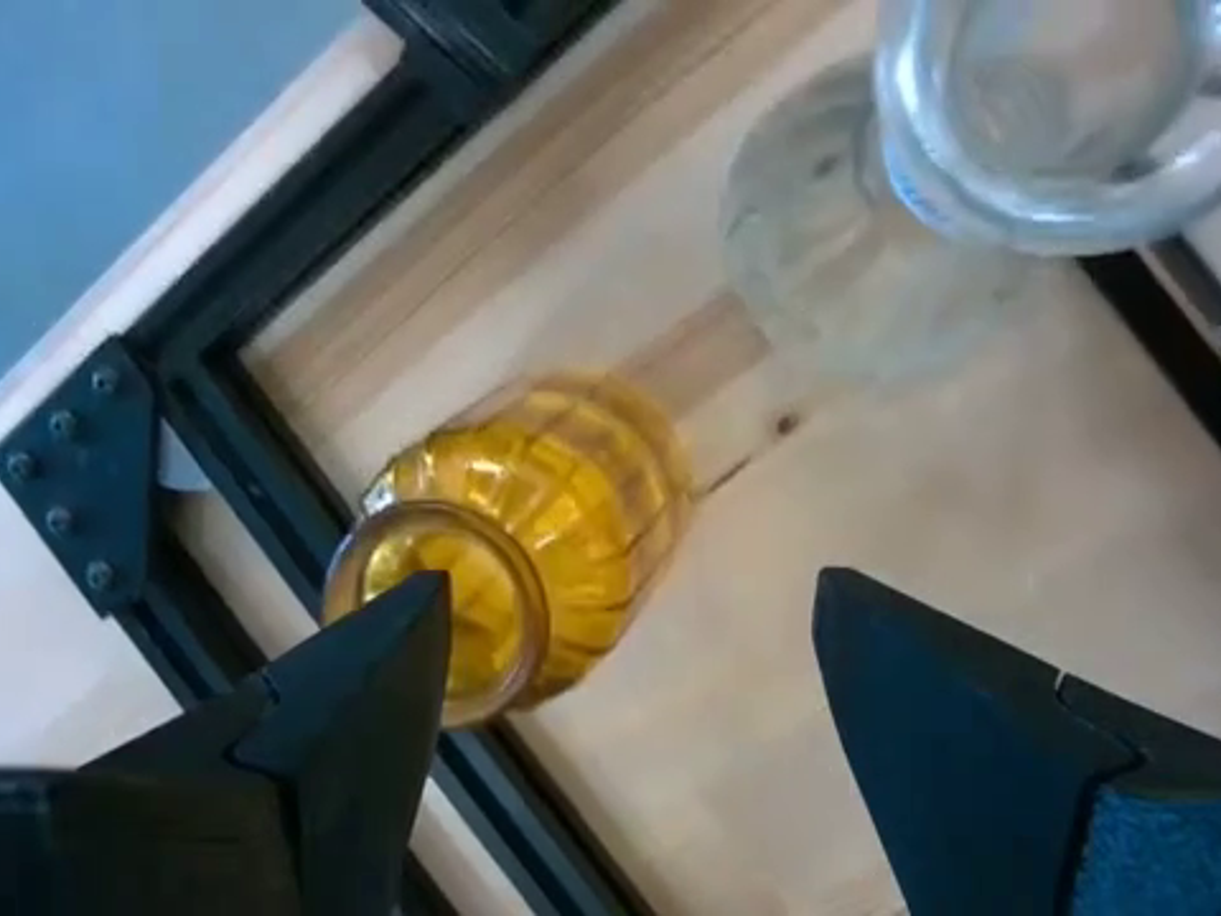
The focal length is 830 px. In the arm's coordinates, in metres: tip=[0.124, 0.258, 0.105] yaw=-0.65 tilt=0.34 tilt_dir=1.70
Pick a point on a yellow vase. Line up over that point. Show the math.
Yellow vase: at (512, 548)
Where the gripper would land: (714, 488)
Offset right in the image: about -0.024 m
Offset up in the image: about 0.003 m
Image right, in the arm's axes = (cos(yaw), sin(yaw)) = (cos(-0.65), sin(-0.65)) = (0.796, -0.605)
Image up, in the arm's axes = (-sin(yaw), cos(yaw)) = (0.605, 0.796)
Move = offset right * image right + offset up * image up = -0.024 * (0.796, -0.605) + 0.003 * (0.605, 0.796) = (-0.017, 0.017) m
Target = tip + move = (0.124, 0.258) + (-0.017, 0.017) = (0.107, 0.275) m
Length of the move = sqrt((-0.017)^2 + 0.017^2) = 0.024 m
Lined up already (within 0.02 m)? 0.024 >= 0.02, so no
